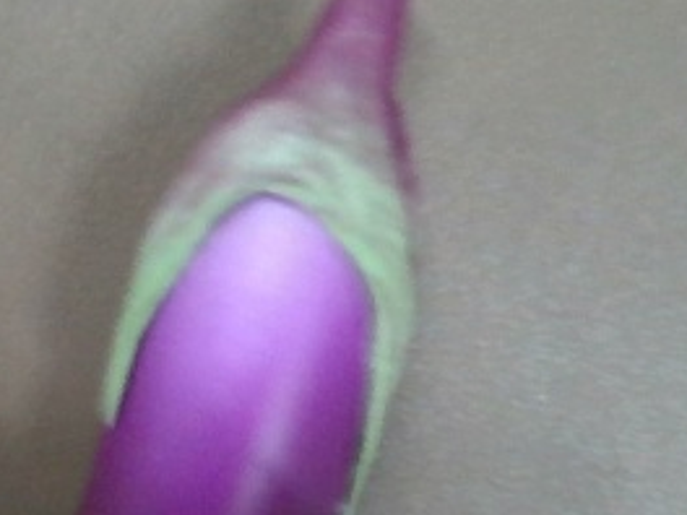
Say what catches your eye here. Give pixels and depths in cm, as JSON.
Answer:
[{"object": "eggplant", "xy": [214, 500], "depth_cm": 12.0}]

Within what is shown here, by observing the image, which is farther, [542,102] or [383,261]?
[542,102]

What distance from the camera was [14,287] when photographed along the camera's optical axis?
0.471ft

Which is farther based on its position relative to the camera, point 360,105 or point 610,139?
point 610,139

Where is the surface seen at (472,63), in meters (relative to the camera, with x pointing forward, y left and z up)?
(0.153, -0.018, 0.027)

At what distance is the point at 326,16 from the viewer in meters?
0.134

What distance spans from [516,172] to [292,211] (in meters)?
0.048

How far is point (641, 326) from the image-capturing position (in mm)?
162

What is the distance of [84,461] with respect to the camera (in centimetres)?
14.7

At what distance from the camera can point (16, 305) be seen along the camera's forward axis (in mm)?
144

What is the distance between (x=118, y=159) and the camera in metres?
0.145

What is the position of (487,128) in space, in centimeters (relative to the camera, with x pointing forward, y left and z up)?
(15.5, -2.0, 1.8)

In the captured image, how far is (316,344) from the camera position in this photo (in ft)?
0.399

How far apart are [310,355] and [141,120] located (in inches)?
1.83

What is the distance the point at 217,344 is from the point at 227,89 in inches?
1.73

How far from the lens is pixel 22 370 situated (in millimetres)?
145

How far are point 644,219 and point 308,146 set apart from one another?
62 mm
